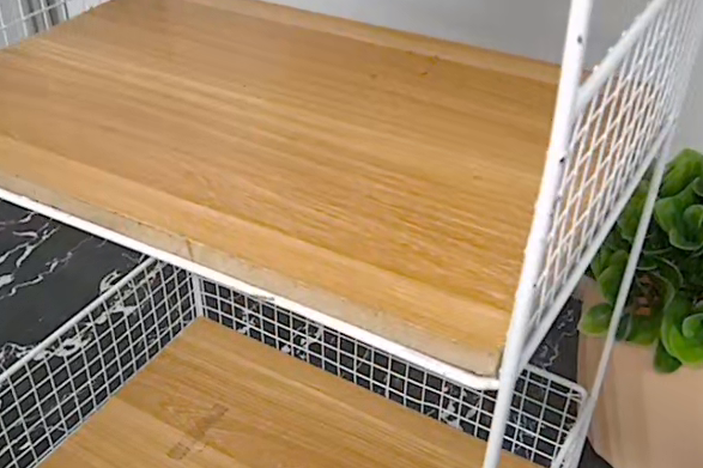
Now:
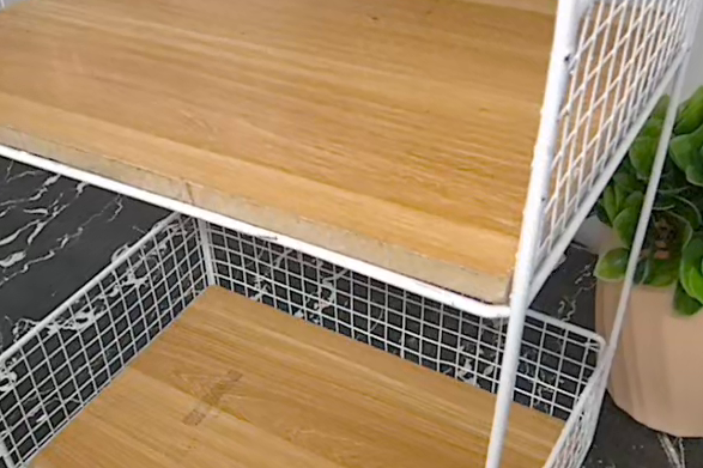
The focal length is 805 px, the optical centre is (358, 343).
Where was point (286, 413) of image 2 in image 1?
[271, 450]
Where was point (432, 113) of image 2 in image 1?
[428, 178]
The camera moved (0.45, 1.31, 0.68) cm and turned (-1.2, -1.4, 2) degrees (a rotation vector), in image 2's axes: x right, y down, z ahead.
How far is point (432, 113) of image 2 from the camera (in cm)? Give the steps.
Match in image 1: (428, 178)
Lens distortion: small, but non-square pixels can throw off triangulation
Depth: about 28.8 cm
